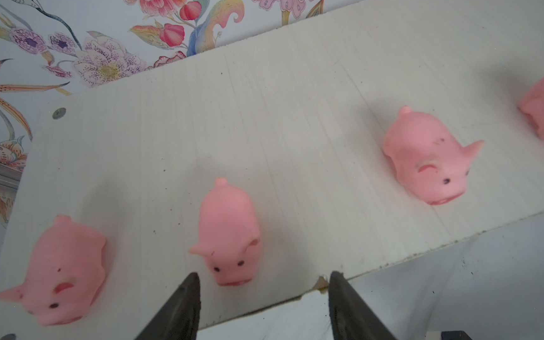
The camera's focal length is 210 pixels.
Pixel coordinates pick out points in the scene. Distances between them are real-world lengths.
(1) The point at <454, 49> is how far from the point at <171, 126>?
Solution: 0.224m
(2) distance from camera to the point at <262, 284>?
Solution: 0.113m
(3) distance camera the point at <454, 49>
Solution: 0.164m
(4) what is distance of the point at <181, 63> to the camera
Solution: 0.191m
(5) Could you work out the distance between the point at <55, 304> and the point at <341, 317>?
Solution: 0.130m
